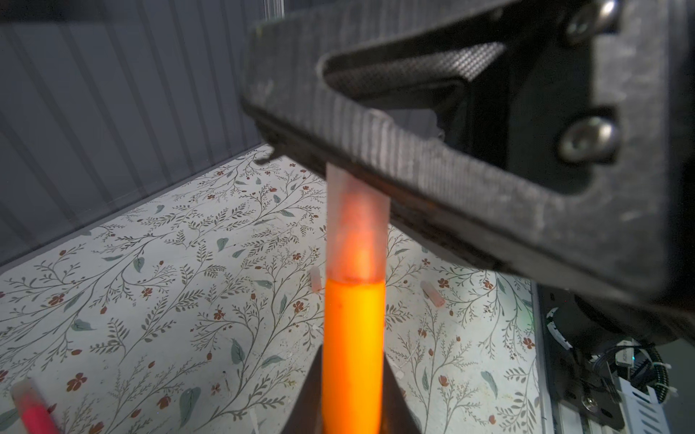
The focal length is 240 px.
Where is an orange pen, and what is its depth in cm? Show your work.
Pixel: (353, 339)
Endpoints: (325, 299), (384, 300)
Size in the image = sqrt((384 - 325)^2 + (300 - 299)^2) = 59 px
Real size: about 1.4 cm
Distance = focal length * real size / size in the image = 240 * 1.4 / 59 = 5.7 cm
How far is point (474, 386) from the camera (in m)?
0.29
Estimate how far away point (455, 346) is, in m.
0.33
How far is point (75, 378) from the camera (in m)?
0.27
